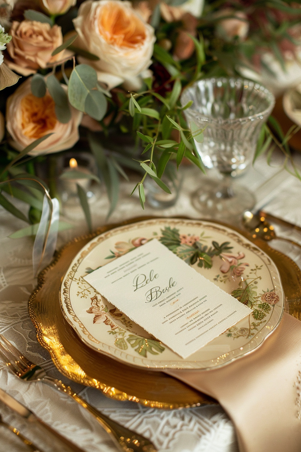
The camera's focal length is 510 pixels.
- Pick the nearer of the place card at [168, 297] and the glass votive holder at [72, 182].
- The place card.
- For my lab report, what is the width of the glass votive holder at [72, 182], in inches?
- About 2.3 inches.
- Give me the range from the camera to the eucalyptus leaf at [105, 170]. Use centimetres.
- About 70.5 centimetres.
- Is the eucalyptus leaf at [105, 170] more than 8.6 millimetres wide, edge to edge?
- Yep.
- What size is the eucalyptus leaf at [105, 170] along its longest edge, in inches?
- About 4.3 inches.
